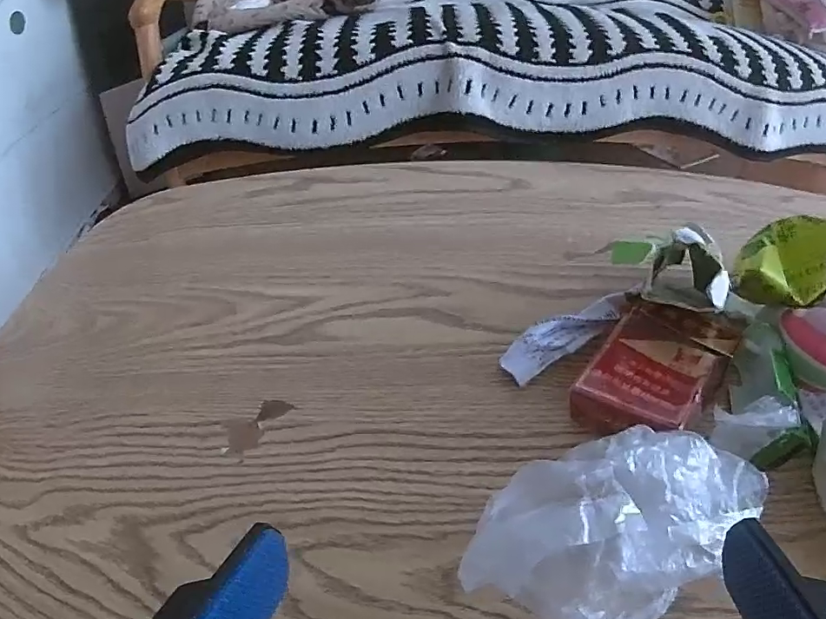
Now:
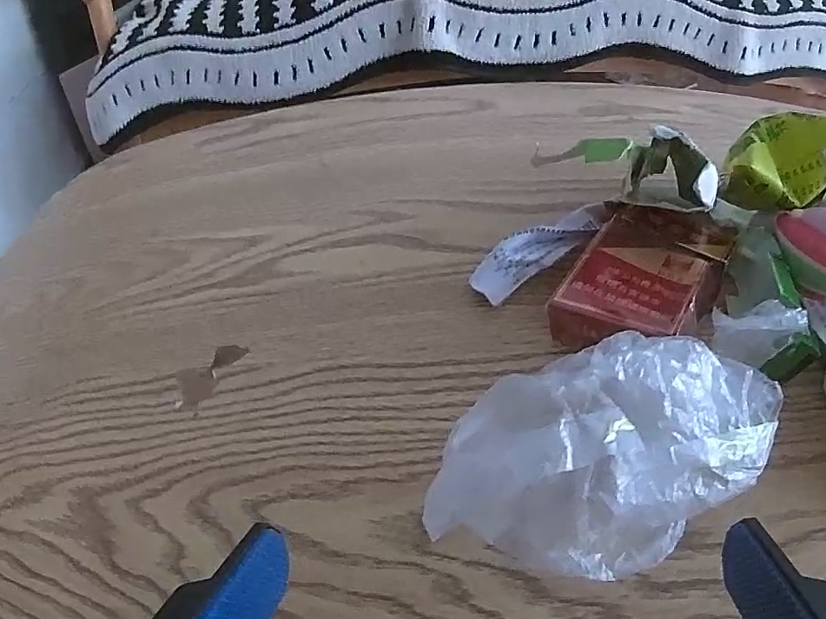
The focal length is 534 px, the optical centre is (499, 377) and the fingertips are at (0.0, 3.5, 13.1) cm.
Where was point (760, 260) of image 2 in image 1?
[763, 354]
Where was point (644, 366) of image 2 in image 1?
[651, 460]
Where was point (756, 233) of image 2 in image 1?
[762, 328]
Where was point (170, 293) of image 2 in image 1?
[218, 341]
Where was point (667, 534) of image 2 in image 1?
[661, 598]
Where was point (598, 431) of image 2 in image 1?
[611, 513]
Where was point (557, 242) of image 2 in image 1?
[580, 330]
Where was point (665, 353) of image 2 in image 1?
[670, 449]
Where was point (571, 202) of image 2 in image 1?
[596, 290]
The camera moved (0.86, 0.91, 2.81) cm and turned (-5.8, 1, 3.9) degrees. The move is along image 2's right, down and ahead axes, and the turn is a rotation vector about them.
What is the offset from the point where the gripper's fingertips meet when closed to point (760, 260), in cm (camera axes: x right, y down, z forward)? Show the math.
Match in image 1: (763, 354)
Lens distortion: too large to triangulate
Depth ~ 22.4 cm
Right of the camera ~ 12.2 cm
Down from the camera ~ -5.5 cm
From the fingertips = (right, down, depth) - fingertips = (12.2, -5.5, 22.4) - (0.0, 3.5, 13.1) = (12.2, -9.0, 9.3) cm
Is that point where the fingertips would close? no
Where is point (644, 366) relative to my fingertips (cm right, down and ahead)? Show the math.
Match in image 1: (651, 460)
Lens distortion: too large to triangulate
Depth ~ 14.5 cm
Right of the camera ~ 4.1 cm
Down from the camera ~ -0.3 cm
From the fingertips = (right, down, depth) - fingertips = (4.1, -0.3, 14.5) - (0.0, 3.5, 13.1) = (4.1, -3.8, 1.4) cm
Is that point where the fingertips would close? no
